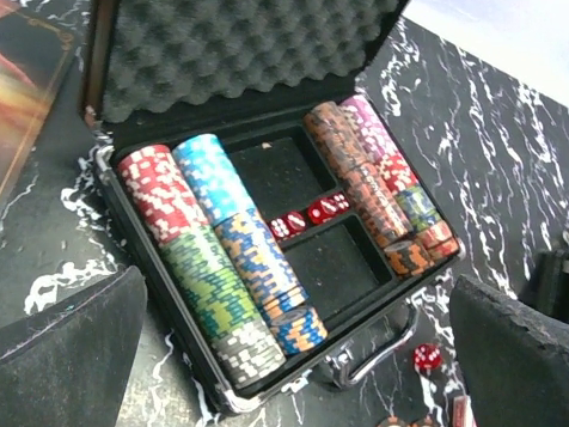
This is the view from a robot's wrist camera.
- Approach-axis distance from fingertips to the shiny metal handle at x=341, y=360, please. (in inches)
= 3.4
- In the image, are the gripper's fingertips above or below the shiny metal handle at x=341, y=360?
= above
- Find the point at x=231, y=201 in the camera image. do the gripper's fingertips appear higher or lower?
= lower
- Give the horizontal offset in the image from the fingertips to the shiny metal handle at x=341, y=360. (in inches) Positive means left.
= -1.3
